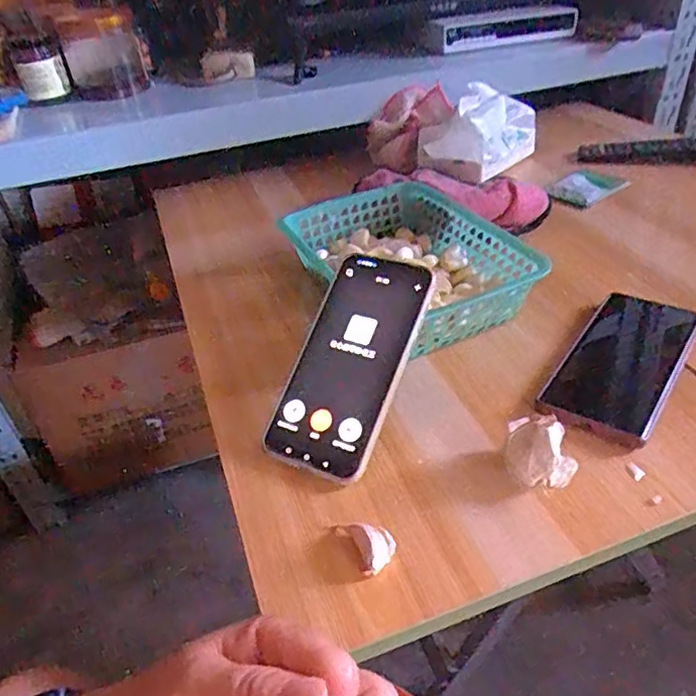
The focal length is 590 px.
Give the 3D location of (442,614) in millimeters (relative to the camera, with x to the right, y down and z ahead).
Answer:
(50, 143, 318)

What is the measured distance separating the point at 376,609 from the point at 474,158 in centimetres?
54.8

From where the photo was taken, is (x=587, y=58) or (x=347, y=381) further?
(x=587, y=58)

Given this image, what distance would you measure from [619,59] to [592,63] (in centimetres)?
4.4

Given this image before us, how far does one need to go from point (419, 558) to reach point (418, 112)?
2.057 feet

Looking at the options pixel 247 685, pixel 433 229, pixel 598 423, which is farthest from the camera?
pixel 433 229

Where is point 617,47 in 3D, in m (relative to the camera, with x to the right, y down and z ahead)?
(0.402, -0.447, 0.886)

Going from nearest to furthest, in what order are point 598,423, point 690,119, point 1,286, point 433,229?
point 598,423, point 433,229, point 1,286, point 690,119

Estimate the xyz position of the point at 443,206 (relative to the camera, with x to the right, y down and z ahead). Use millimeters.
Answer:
(95, -142, 596)

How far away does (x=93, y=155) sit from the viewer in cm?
70.6

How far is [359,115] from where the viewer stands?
881mm

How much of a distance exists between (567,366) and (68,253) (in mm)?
803

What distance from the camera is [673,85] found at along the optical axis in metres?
0.936

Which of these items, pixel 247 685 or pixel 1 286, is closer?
pixel 247 685

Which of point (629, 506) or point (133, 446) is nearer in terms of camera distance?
point (629, 506)

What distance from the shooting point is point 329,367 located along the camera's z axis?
0.422m

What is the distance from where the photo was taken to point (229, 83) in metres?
0.846

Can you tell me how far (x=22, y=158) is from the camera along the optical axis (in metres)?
0.675

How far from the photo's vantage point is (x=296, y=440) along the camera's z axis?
40.3 cm

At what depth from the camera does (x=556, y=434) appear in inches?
14.51

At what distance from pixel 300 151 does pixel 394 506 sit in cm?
57.9

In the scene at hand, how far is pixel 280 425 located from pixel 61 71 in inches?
23.92

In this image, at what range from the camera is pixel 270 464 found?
401 millimetres
